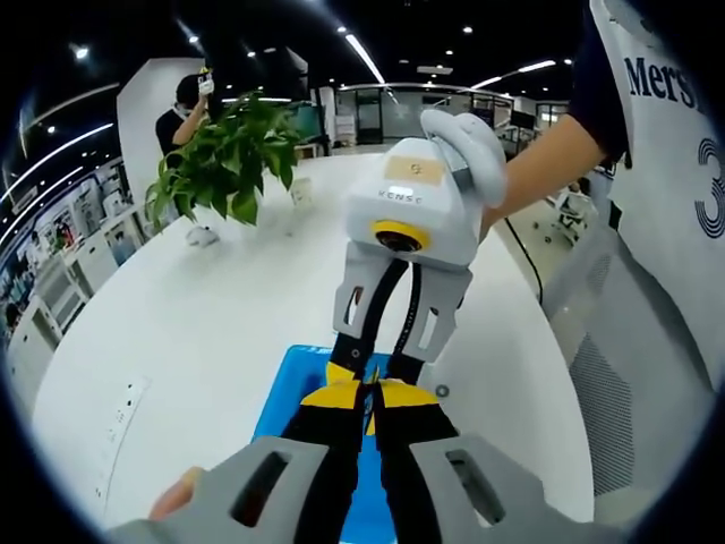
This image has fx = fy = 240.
| the spot at pixel column 296, row 139 depth estimate | 47.2 centimeters |
| d_depth(the spot at pixel column 441, row 105, the spot at pixel column 485, row 160) | 467.6 centimeters |
| closest between the spot at pixel column 256, row 355 and the spot at pixel column 545, row 231 | The spot at pixel column 256, row 355 |
| depth to the spot at pixel column 329, row 258 | 44.2 centimeters |
| viewer distance to the spot at pixel column 387, row 92 | 481.4 centimeters |
| Distance (the spot at pixel column 329, row 258, the spot at pixel column 441, row 105) | 632.9 centimeters |
| distance between the spot at pixel column 387, row 92 and the spot at pixel column 256, row 355 | 657.5 centimeters |
